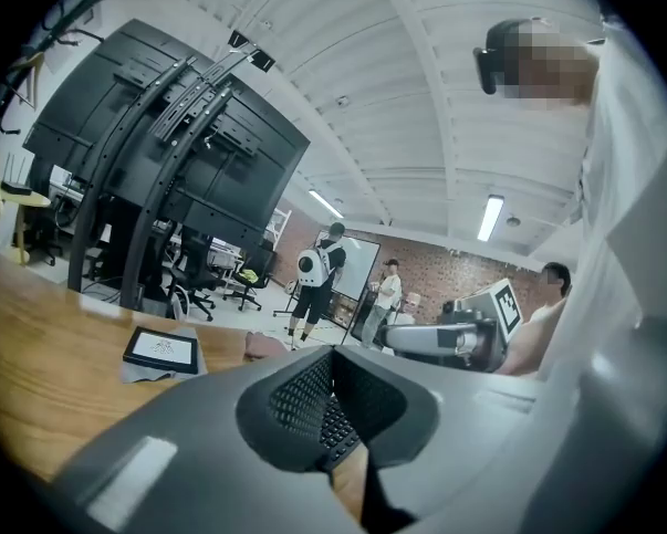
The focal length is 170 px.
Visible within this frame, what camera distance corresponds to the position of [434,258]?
3.610 m

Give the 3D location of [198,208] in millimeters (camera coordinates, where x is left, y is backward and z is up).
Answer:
(503, -509, 220)

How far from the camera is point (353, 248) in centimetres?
278.9

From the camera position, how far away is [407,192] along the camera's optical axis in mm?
2926

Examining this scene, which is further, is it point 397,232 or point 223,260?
point 397,232

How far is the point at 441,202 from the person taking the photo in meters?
2.704

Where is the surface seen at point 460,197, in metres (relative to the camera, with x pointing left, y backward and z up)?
(-2.145, -2.297, 1.192)

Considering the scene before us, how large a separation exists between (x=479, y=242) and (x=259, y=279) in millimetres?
4799

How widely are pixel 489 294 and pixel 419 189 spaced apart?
126.70 inches

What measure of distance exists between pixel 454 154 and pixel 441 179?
665 mm

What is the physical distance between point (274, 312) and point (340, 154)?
294.9cm

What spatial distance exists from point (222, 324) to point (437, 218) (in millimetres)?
4350

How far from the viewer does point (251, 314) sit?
242.9 centimetres

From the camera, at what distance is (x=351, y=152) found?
2.463 m

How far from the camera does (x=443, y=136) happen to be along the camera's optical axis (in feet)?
4.418

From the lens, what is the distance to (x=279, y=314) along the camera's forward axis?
300.1 centimetres

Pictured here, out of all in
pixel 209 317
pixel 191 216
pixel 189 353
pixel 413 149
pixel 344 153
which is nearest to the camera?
pixel 189 353

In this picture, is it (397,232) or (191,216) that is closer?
(191,216)

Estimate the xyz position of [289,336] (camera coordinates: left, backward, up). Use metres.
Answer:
(0.647, -2.286, -1.015)

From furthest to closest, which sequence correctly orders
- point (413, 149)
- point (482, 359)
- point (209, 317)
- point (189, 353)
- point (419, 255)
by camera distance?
point (419, 255) → point (413, 149) → point (209, 317) → point (189, 353) → point (482, 359)

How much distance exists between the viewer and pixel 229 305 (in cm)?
234.0

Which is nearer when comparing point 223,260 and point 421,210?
point 223,260

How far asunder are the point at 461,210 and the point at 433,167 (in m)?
1.164
